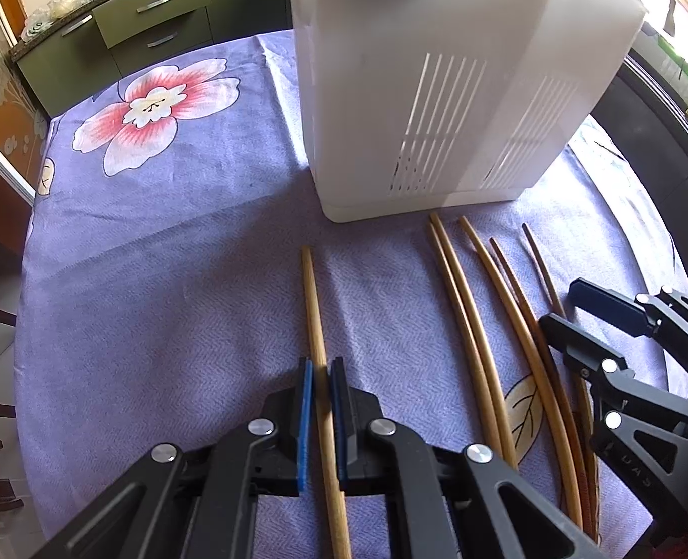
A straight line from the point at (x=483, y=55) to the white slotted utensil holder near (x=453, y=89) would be 1.7 cm long.
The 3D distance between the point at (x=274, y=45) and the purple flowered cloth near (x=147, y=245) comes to 24.4 cm.
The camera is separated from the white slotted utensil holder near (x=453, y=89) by 8.4 cm.
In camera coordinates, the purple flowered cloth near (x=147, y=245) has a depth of 14.5 cm.
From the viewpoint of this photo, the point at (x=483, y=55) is 7.1 cm away.
